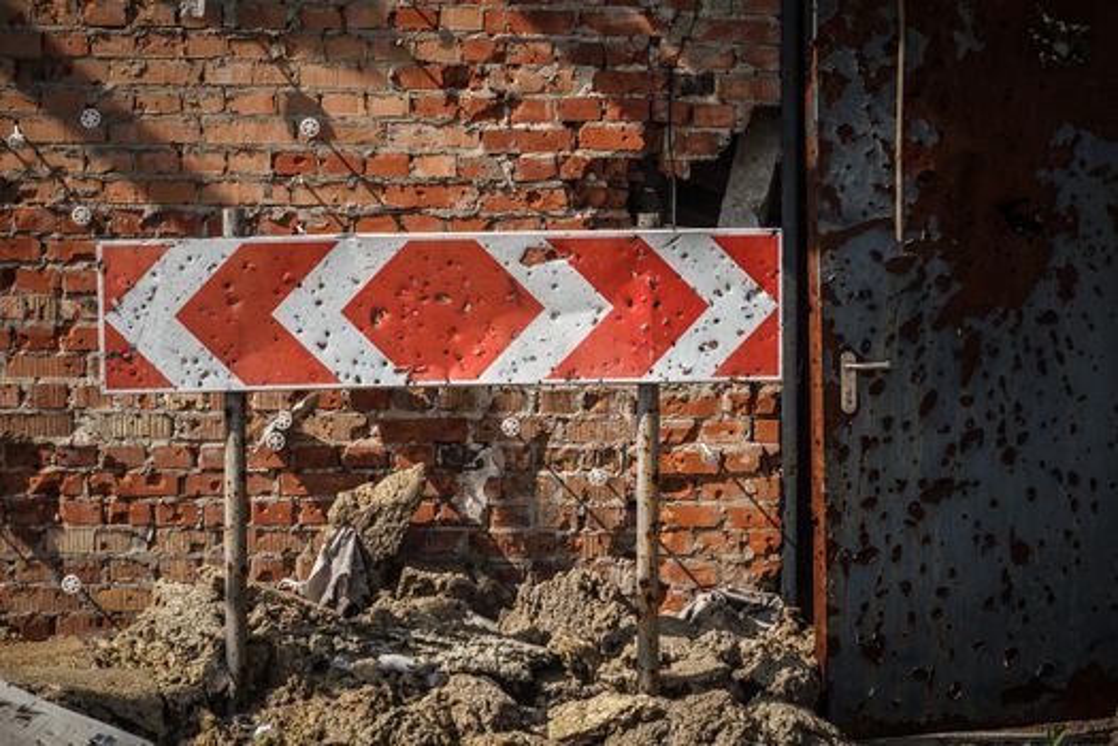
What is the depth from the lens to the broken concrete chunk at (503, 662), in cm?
866.5
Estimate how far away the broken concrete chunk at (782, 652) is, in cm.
916.4
